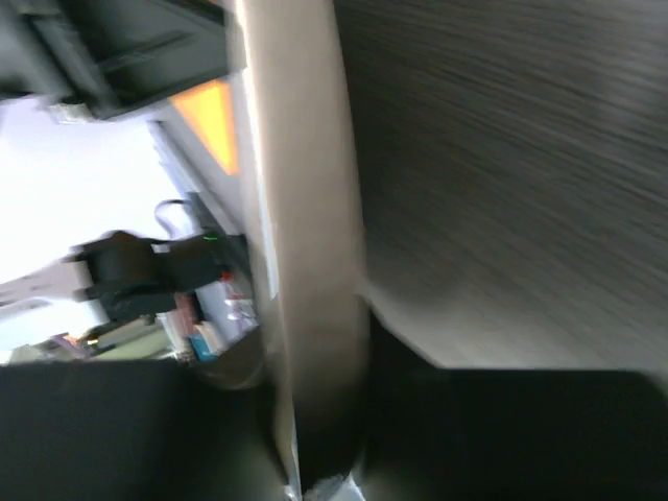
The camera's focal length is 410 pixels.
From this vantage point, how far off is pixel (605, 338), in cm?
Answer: 11.2 cm
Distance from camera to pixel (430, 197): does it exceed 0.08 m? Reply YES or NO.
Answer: YES
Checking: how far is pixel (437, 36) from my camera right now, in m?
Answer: 0.125 m
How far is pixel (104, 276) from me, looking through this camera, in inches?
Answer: 15.7 in
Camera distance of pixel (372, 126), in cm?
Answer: 16.9 cm
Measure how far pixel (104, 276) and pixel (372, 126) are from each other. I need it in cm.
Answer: 34.1 cm
